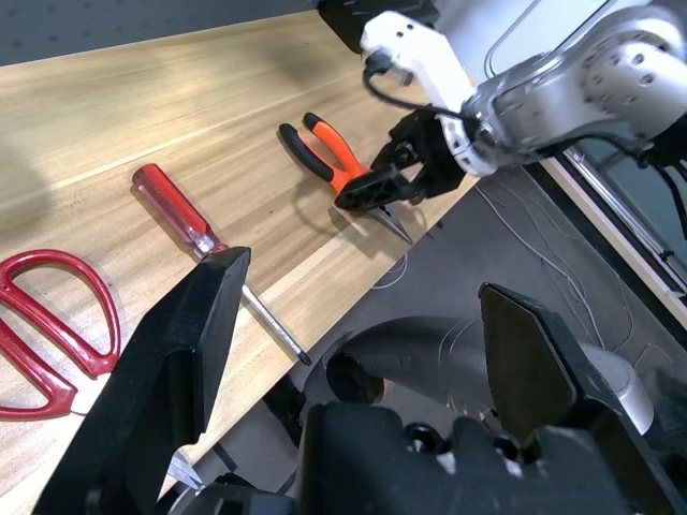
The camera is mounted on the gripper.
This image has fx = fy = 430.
Operator: Checking: how far is point 155,377 from my camera right now?
Robot: 7.1 cm.
Operator: what's the real distance point 340,73 to point 661,322
Robot: 170.8 cm.
Operator: So how far away from us is point 237,137 in this picture?
Robot: 38.1 cm.
